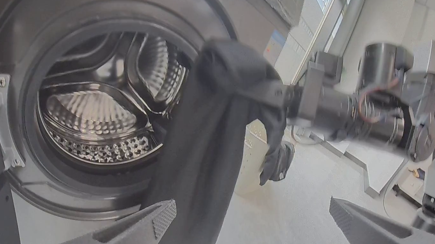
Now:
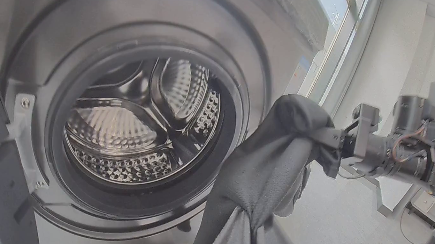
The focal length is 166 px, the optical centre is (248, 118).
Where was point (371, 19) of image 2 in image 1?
[359, 5]
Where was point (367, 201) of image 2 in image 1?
[354, 183]
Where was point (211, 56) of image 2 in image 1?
[173, 29]
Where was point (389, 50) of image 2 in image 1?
[376, 35]
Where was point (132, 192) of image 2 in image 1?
[109, 172]
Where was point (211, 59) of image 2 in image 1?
[173, 32]
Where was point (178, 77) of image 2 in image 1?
[157, 60]
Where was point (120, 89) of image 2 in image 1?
[97, 72]
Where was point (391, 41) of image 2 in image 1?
[379, 26]
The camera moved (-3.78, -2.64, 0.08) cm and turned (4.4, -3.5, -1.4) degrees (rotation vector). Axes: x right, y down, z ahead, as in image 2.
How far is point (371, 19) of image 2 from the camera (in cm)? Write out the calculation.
Match in image 1: (359, 5)
Lens distortion: too large to triangulate
Depth: about 161.3 cm
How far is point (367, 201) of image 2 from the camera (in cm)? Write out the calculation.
Match in image 1: (354, 183)
Lens distortion: too large to triangulate
Depth: about 141.2 cm
